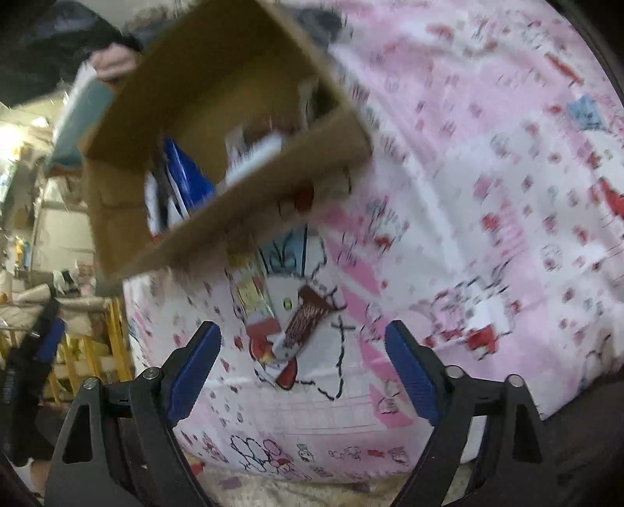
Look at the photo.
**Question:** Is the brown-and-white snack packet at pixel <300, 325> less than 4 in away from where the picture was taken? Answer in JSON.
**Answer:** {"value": false}

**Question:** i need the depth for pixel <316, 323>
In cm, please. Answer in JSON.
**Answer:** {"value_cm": 17.7}

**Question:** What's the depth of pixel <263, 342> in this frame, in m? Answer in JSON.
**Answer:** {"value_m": 0.199}

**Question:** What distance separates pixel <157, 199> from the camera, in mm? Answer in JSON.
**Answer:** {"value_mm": 221}

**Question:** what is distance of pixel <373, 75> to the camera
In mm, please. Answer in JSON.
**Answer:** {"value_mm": 168}

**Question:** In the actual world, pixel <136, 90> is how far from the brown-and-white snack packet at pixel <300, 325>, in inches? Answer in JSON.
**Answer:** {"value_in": 11.3}

